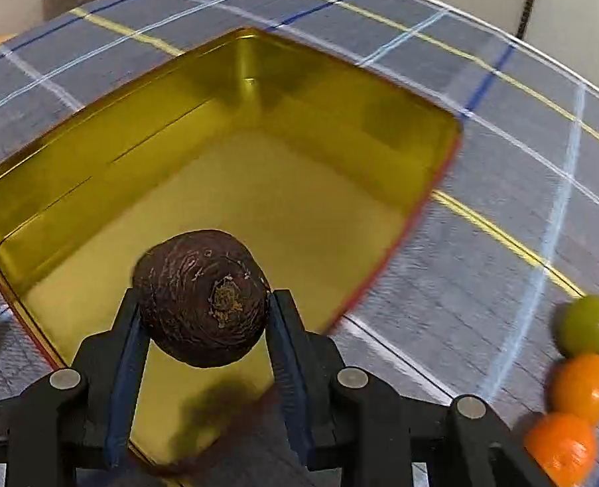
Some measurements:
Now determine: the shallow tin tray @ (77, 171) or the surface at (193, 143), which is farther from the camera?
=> surface at (193, 143)
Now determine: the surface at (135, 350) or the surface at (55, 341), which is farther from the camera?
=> surface at (55, 341)
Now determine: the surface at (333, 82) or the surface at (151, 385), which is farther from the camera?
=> surface at (333, 82)
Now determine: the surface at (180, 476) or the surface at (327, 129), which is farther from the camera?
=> surface at (327, 129)
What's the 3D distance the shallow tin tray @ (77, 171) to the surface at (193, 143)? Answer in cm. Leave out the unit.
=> 7.9
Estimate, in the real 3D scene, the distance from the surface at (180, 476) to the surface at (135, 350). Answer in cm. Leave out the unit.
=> 9.0
